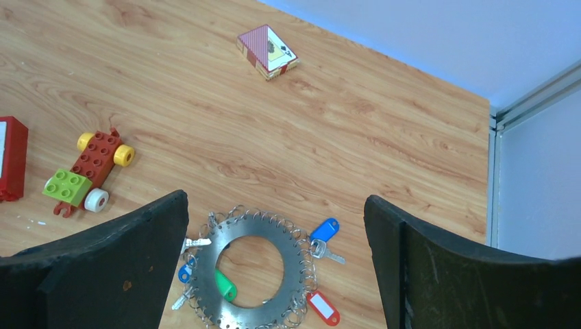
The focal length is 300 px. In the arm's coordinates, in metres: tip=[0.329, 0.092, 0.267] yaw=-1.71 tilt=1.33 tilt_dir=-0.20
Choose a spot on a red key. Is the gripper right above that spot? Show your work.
Red key: pixel (319, 303)
Going straight down, the gripper lands at: (243, 260)
Gap right in the image ≈ 0.097 m
Gap up in the image ≈ -0.050 m
Image right, in the arm's axes = (cos(yaw), sin(yaw)) = (cos(-1.71), sin(-1.71)) = (-0.139, -0.990)
Image up, in the arm's axes = (-sin(yaw), cos(yaw)) = (0.990, -0.139)
Move = gap right * image right + gap up * image up = 0.097 * (-0.139, -0.990) + (-0.050) * (0.990, -0.139) = (-0.063, -0.089) m
Goal = tip + move = (0.329, 0.092) + (-0.063, -0.089) = (0.266, 0.003) m
Distance to move = sqrt((-0.063)^2 + (-0.089)^2) = 0.109 m
Lined up (within 0.02 m)? 0.109 >= 0.02, so no
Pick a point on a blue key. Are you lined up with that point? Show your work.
Blue key: pixel (327, 229)
Going straight down, the gripper lands at: (243, 260)
Gap right in the image ≈ 0.113 m
Gap up in the image ≈ 0.042 m
Image right, in the arm's axes = (cos(yaw), sin(yaw)) = (cos(-1.71), sin(-1.71)) = (-0.139, -0.990)
Image up, in the arm's axes = (-sin(yaw), cos(yaw)) = (0.990, -0.139)
Move = gap right * image right + gap up * image up = 0.113 * (-0.139, -0.990) + 0.042 * (0.990, -0.139) = (0.026, -0.118) m
Goal = tip + move = (0.329, 0.092) + (0.026, -0.118) = (0.355, -0.026) m
Distance to move = sqrt(0.026^2 + (-0.118)^2) = 0.121 m
Lined up (within 0.02 m)? 0.121 >= 0.02, so no
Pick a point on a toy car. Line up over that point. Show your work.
Toy car: pixel (73, 186)
Going straight down, the gripper lands at: (243, 260)
Gap right in the image ≈ -0.194 m
Gap up in the image ≈ 0.068 m
Image right, in the arm's axes = (cos(yaw), sin(yaw)) = (cos(-1.71), sin(-1.71)) = (-0.139, -0.990)
Image up, in the arm's axes = (-sin(yaw), cos(yaw)) = (0.990, -0.139)
Move = gap right * image right + gap up * image up = -0.194 * (-0.139, -0.990) + 0.068 * (0.990, -0.139) = (0.094, 0.183) m
Goal = tip + move = (0.329, 0.092) + (0.094, 0.183) = (0.423, 0.275) m
Distance to move = sqrt(0.094^2 + 0.183^2) = 0.206 m
Lined up before the move (within 0.02 m)? 0.206 >= 0.02, so no
